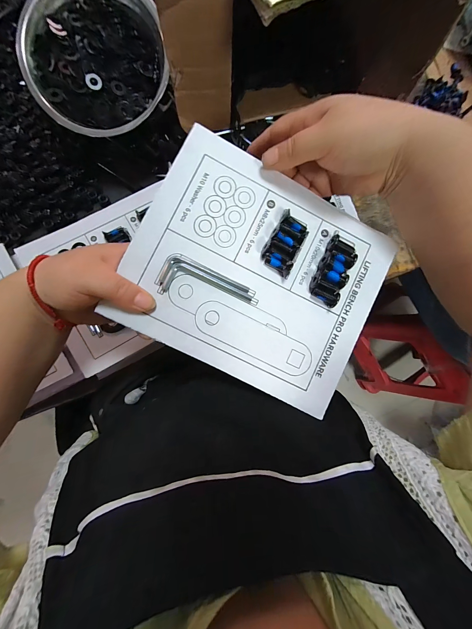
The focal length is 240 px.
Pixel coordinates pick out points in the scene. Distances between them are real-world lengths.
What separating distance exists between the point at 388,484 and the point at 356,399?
44.68 inches

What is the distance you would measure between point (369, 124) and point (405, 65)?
30.5 cm

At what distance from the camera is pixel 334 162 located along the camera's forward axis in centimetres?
19.2

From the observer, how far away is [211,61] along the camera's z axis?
303 millimetres

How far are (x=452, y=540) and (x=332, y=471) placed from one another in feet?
0.225

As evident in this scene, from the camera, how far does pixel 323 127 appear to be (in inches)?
7.15

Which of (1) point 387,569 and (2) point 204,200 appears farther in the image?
(2) point 204,200

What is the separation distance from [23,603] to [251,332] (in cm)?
20.5

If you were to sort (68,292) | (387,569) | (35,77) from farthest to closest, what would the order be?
(35,77) → (68,292) → (387,569)

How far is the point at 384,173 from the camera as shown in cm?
19.7

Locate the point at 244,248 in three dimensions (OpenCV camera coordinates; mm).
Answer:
(8, -61, 221)

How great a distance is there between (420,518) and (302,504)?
69 millimetres

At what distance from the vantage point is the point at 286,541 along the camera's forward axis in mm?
150

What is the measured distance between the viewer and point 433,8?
28.0 centimetres

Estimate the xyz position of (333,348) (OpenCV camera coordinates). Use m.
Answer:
(0.091, 0.032, 0.225)

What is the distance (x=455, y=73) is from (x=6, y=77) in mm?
794

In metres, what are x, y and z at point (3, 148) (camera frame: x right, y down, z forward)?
(-0.320, -0.228, 0.330)

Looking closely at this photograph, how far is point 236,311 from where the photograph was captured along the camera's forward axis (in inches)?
8.60

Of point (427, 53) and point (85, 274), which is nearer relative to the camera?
point (85, 274)

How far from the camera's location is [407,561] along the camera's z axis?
134 millimetres

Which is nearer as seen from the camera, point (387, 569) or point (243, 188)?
point (387, 569)

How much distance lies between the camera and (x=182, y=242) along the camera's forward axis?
21.6 cm

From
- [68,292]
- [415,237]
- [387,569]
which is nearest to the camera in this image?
[387,569]
